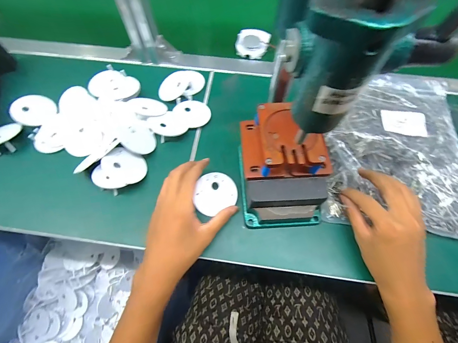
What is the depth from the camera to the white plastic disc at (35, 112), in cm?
41.5
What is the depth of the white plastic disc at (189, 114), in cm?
42.2
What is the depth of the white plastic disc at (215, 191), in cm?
35.0
